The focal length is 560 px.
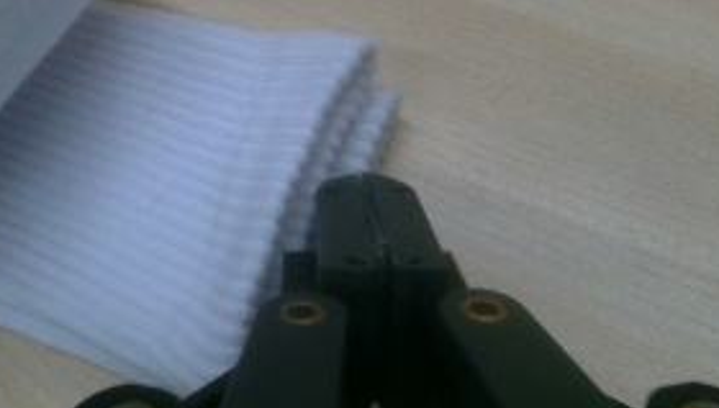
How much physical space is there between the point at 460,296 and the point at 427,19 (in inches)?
2.94

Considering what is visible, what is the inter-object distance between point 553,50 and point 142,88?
8.5 cm

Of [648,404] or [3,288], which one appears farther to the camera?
[3,288]

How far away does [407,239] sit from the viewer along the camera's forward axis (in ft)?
0.254

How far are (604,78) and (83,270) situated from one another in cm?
10.8

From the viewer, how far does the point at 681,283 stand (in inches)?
4.30

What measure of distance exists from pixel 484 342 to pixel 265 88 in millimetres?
57

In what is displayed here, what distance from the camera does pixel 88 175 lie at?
0.095 m

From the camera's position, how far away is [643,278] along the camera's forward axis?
11.0 cm

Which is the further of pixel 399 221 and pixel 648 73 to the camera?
pixel 648 73

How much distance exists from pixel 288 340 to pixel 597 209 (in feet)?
0.246

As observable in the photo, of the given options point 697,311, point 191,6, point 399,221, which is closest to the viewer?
point 399,221

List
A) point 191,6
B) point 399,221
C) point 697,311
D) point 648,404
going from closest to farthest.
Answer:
point 648,404 → point 399,221 → point 697,311 → point 191,6

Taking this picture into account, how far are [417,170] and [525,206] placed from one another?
22 mm

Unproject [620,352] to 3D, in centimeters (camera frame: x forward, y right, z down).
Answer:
(10.7, 4.7, 2.7)

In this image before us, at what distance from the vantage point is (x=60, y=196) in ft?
0.311

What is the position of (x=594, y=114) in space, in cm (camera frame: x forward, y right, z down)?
(11.7, 4.7, -1.8)

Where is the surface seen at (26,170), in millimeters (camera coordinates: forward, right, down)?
(97, -61, -6)

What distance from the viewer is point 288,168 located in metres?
0.090

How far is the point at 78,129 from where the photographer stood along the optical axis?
100 mm

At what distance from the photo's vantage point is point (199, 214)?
3.59 inches

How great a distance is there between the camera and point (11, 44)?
0.313 ft
